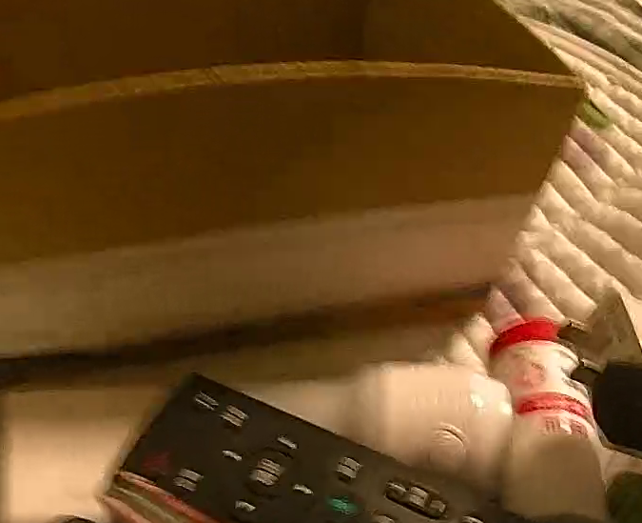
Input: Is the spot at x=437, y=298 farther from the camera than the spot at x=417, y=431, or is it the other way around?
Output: The spot at x=437, y=298
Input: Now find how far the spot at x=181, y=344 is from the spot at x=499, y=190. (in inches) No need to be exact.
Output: 5 inches
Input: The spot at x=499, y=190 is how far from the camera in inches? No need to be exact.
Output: 7 inches
